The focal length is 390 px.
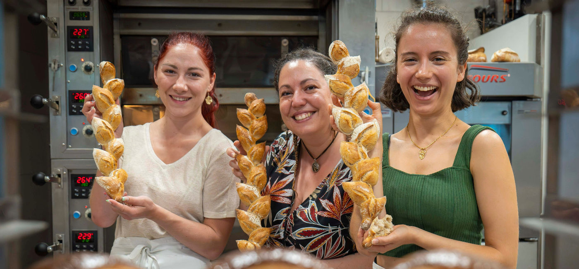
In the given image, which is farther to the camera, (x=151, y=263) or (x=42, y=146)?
(x=42, y=146)

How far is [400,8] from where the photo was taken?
145 inches

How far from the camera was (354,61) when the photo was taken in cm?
132

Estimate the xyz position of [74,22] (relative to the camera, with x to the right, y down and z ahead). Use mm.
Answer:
(-1329, -690, 2391)

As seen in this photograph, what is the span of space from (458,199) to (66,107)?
7.49ft

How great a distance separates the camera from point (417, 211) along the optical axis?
126cm

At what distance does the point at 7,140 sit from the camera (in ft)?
0.70

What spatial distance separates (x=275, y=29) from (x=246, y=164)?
1.39 m

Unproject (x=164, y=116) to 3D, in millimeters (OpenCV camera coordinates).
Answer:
(-598, -86, 1858)

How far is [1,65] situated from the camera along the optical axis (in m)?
0.22

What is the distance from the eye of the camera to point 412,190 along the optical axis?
128 centimetres

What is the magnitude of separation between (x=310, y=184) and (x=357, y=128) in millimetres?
485

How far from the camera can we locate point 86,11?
2385 mm

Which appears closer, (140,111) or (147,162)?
(147,162)

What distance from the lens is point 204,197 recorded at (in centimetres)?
167

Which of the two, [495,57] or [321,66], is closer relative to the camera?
[321,66]

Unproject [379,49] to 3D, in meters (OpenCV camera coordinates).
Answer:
(0.71, -0.68, 3.06)

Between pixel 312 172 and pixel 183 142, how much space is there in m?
0.61

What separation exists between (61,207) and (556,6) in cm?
274

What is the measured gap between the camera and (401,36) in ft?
4.36

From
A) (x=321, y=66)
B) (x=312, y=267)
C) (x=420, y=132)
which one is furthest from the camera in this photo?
(x=321, y=66)

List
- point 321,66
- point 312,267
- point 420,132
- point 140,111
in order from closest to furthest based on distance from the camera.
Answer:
point 312,267
point 420,132
point 321,66
point 140,111

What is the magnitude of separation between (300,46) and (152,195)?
1.51 m
